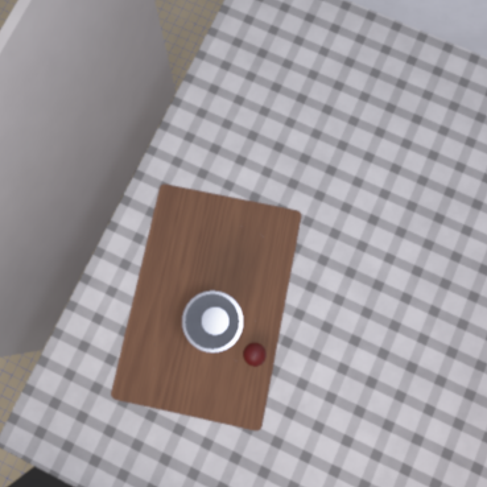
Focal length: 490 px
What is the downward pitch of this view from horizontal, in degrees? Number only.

81

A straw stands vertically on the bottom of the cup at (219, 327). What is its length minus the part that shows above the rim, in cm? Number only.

13.5

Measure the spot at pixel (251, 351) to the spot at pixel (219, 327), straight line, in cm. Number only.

7.4

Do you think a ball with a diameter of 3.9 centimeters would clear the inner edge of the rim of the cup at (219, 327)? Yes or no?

Yes.

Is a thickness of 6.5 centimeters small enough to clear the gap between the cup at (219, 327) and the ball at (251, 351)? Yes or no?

No.

